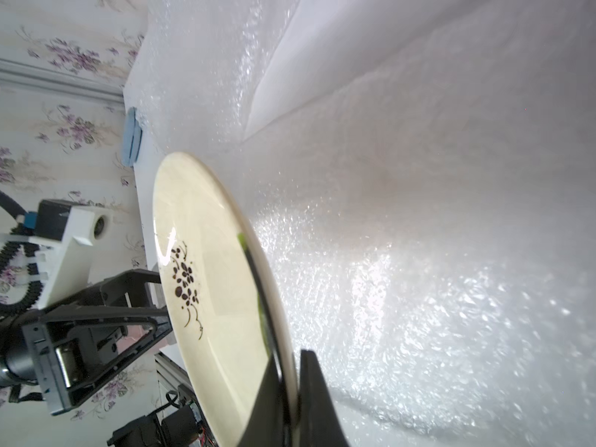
[request] am i right that pixel (465, 159) is further from camera than pixel (562, 187)
Answer in JSON.
[reply] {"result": true}
[request] If I'm looking through this camera, how far away is pixel (329, 130) (centimeters)? Round it. Answer in JSON.
[reply] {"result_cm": 22}
[request] Along the optical axis, what's the offset from pixel (341, 200) to pixel (116, 182) (centimeters)? Round it. Answer in JSON.
[reply] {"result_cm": 50}
[request] In the actual world, pixel (329, 130) is how far from pixel (309, 63) (centimeters)? Round it. Answer in JSON.
[reply] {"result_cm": 6}
